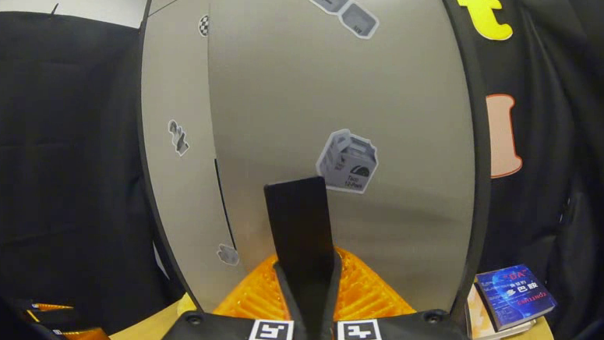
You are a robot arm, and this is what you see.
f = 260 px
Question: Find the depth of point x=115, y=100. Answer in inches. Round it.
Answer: 23 in.

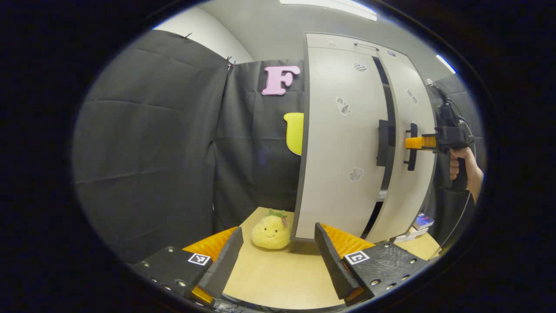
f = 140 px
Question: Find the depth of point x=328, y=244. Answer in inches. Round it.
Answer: 3 in.

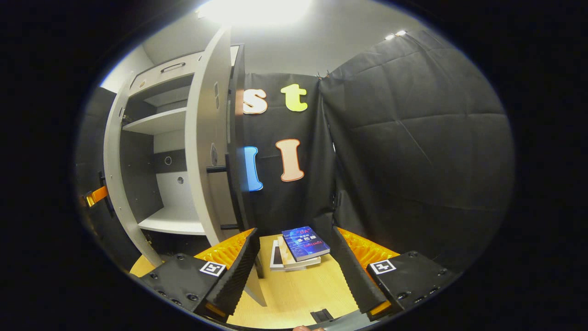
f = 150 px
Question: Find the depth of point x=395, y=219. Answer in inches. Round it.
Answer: 22 in.

